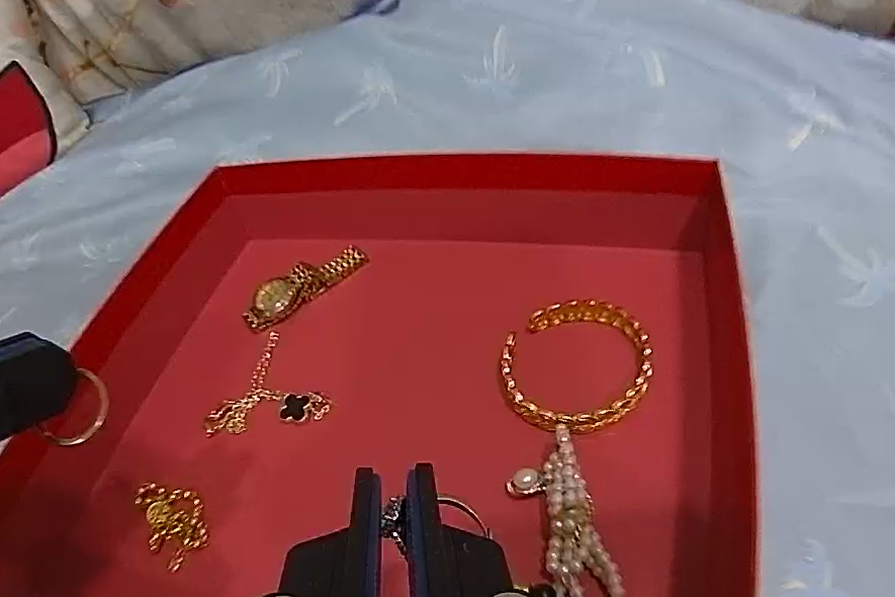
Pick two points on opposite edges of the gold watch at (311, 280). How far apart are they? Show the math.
Physical span ≈ 6.5 cm
Opposite edges: (243, 318), (363, 252)
Apparent span = √((363 − 243)² + (318 − 252)²) = 137 px
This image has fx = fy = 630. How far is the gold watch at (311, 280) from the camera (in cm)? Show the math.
Distance = focal length × physical span ÷ apparent span = 630 × 6.5 ÷ 137 = 29.9 cm
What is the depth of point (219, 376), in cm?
26.9
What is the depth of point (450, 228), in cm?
29.0
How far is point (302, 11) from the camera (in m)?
0.446
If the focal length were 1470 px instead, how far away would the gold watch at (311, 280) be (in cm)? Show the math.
Distance = focal length × physical span ÷ apparent span = 1470 × 6.5 ÷ 137 = 69.7 cm
